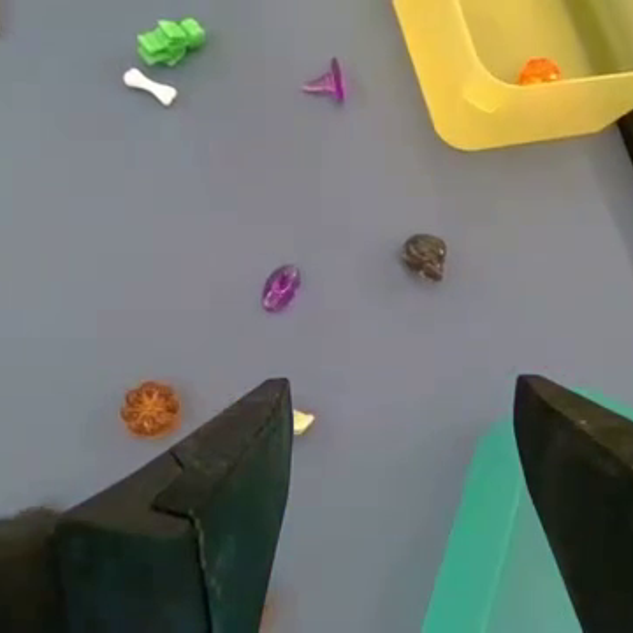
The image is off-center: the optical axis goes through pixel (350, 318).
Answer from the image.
Query: Output the position of the purple bead relative to the camera: x, y, z in inches, axes x right, y down, z forward.
Result: [-1.2, -0.5, 10.6]
Query: Suppose the camera sits at the origin with axes x right, y down, z forward. Where, in inches, is the white bone?
Result: [-3.8, -4.4, 11.0]
Query: What are the camera-frame x, y, z coordinates of the orange pumpkin-like trinket, in inches? The axes are x right, y down, z forward.
Result: [-3.3, 1.5, 9.5]
